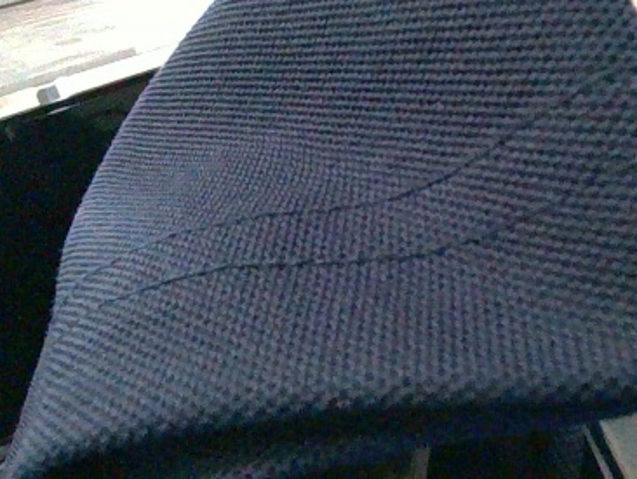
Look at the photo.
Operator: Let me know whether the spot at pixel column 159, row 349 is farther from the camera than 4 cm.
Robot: yes
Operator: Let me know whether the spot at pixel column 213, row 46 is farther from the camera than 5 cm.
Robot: yes
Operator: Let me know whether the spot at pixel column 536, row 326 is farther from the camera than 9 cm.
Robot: no
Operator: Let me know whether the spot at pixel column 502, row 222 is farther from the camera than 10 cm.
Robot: no
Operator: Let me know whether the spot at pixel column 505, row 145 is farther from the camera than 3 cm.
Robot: yes
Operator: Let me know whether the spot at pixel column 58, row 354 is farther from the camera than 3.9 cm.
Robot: yes
